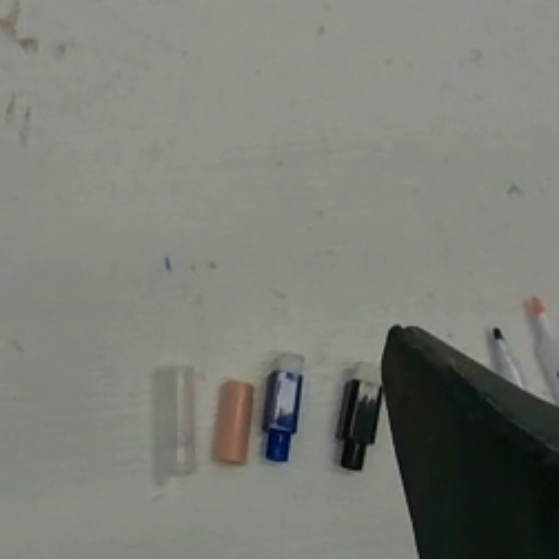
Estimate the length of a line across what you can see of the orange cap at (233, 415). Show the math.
Physical size ≈ 3.0 cm
Edges: (228, 464), (238, 383)
Size in the image = √((238 − 228)² + (464 − 383)²) = 82 px
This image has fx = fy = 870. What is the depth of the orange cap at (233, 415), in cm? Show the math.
Depth = focal length × physical size ÷ size in the image = 870 × 3.0 ÷ 82 = 31.8 cm
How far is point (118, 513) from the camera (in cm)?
31.9
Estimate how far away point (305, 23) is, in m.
0.402
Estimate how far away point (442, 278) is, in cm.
36.3
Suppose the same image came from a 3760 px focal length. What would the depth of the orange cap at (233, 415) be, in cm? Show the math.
Depth = focal length × physical size ÷ size in the image = 3760 × 3.0 ÷ 82 = 137.6 cm
